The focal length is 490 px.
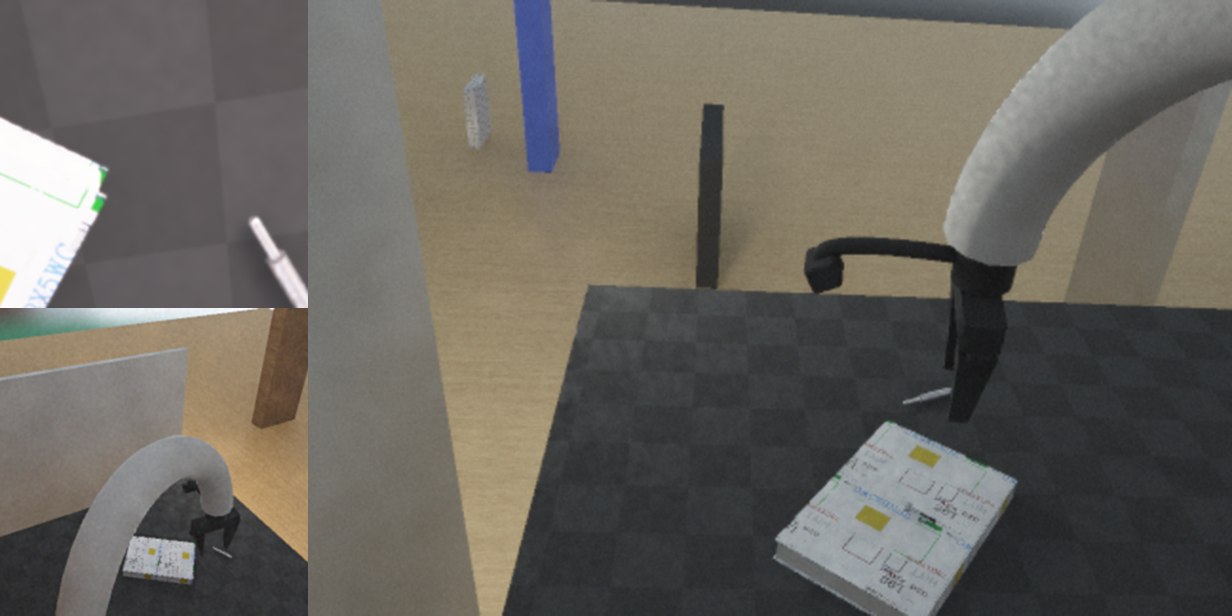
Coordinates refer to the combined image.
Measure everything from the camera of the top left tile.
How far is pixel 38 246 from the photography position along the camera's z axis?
144 millimetres

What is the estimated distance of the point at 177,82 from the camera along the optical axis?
0.150 m

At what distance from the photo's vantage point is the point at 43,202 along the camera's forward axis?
0.139 metres

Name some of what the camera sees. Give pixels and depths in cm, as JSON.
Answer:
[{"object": "plug", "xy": [287, 277], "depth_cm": 16.9}]

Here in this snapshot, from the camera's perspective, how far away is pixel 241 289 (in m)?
0.179

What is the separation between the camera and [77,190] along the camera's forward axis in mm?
138

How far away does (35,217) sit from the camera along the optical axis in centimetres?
14.0
